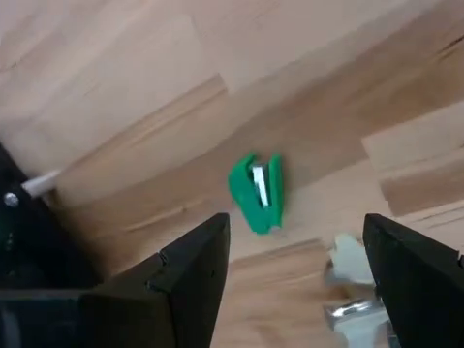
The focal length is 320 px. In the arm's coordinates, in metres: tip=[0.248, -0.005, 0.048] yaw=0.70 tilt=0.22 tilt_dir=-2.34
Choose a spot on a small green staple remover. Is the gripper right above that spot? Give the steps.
Small green staple remover: at (258, 193)
Where the gripper would land: (310, 176)
Gap right in the picture: about -0.024 m
Gap up in the picture: about -0.005 m
Picture right, in the arm's axes = (cos(yaw), sin(yaw)) = (cos(0.70), sin(0.70)) = (0.765, 0.644)
Picture up, in the arm's axes = (-sin(yaw), cos(yaw)) = (-0.644, 0.765)
Move = gap right * picture right + gap up * picture up = -0.024 * (0.765, 0.644) + (-0.005) * (-0.644, 0.765) = (-0.015, -0.019) m
New position = tip + move = (0.248, -0.005) + (-0.015, -0.019) = (0.233, -0.024) m
Distance to move = sqrt((-0.015)^2 + (-0.019)^2) = 0.024 m
Lined up (within 0.02 m)? 0.024 >= 0.02, so no
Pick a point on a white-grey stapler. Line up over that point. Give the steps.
White-grey stapler: at (353, 280)
Where the gripper would land: (310, 176)
Gap right in the picture: about 0.027 m
Gap up in the picture: about -0.063 m
Picture right, in the arm's axes = (cos(yaw), sin(yaw)) = (cos(0.70), sin(0.70)) = (0.765, 0.644)
Picture up, in the arm's axes = (-sin(yaw), cos(yaw)) = (-0.644, 0.765)
Move = gap right * picture right + gap up * picture up = 0.027 * (0.765, 0.644) + (-0.063) * (-0.644, 0.765) = (0.061, -0.031) m
New position = tip + move = (0.248, -0.005) + (0.061, -0.031) = (0.309, -0.036) m
Distance to move = sqrt(0.061^2 + (-0.031)^2) = 0.068 m
Lined up to begin with (within 0.02 m)? 0.068 >= 0.02, so no
